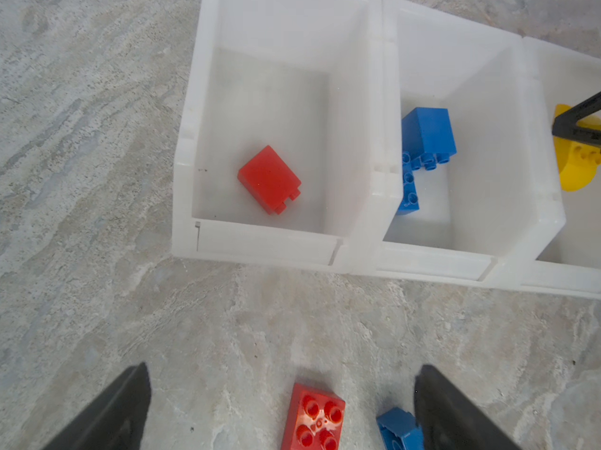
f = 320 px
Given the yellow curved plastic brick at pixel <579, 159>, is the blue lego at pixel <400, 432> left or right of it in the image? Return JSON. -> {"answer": "left"}
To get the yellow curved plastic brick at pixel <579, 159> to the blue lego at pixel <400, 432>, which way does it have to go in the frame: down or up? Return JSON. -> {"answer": "down"}
